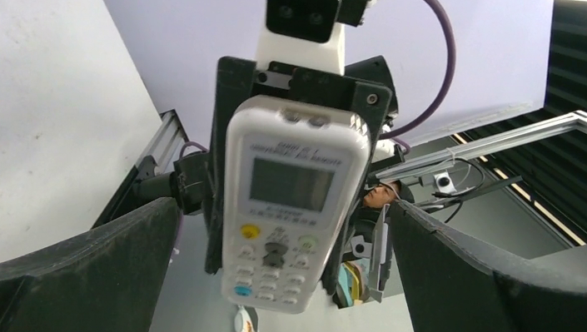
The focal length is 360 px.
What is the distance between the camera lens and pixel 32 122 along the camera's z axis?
1.240ft

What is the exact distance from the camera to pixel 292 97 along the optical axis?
0.744ft

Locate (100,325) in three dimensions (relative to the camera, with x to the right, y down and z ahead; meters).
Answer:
(-0.049, 0.041, 0.092)

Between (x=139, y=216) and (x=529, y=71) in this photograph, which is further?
(x=529, y=71)

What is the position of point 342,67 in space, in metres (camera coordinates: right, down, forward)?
(0.033, -0.065, 0.238)

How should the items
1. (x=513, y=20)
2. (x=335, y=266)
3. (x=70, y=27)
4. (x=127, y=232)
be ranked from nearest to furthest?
(x=127, y=232) < (x=335, y=266) < (x=70, y=27) < (x=513, y=20)

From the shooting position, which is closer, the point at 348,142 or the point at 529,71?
the point at 348,142

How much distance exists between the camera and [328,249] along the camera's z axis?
6.32 inches

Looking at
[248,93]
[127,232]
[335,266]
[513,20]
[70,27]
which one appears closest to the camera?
[127,232]

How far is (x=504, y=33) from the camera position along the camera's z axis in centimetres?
83.1

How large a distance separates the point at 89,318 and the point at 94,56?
55.9 centimetres

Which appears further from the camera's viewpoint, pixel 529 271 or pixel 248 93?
pixel 248 93

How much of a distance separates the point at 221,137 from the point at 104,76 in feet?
1.468

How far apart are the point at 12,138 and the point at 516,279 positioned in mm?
424

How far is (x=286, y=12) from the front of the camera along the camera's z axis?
0.690ft

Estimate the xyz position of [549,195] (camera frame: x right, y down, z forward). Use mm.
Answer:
(2153, 245, 2983)

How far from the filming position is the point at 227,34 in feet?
2.397

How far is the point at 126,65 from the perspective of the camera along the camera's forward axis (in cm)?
64.1

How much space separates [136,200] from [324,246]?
1.455ft

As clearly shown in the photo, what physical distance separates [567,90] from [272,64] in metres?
2.914

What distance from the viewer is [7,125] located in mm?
345

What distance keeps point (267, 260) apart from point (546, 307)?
4.95 inches

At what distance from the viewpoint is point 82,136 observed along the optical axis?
1.508 feet
